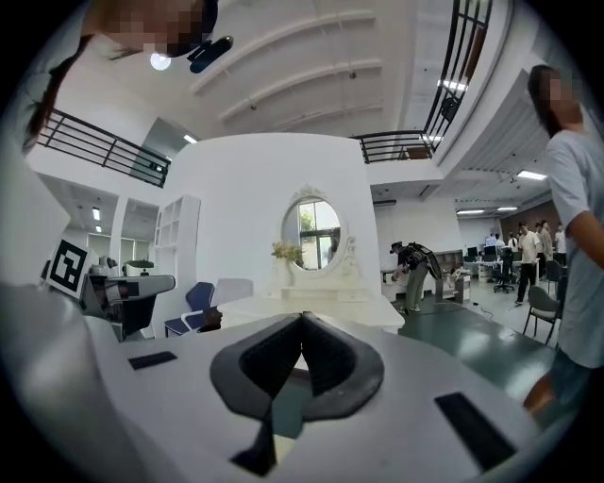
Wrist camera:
(1) What's the range from the camera to the spot at <243, 170>? A rough figure will do.
Solution: 1.4 m
(2) Next: the spot at <350, 126> or the spot at <178, 298>, which is closer to the camera?
Solution: The spot at <178, 298>
(3) Is it more than 2 m from the camera to the spot at <276, 293>?
Solution: Nope
(4) what is distance of the spot at <205, 130> to the camera
A rough figure will do.
Solution: 3.2 m
(5) Say whether the spot at <419, 288> sits closer to the lens than the spot at <269, 249> does.
Solution: Nope
(6) What's the as-the-crow-flies distance from the spot at <269, 249> to the spot at <350, 126>? A rough figure will do.
Solution: 5.4 m
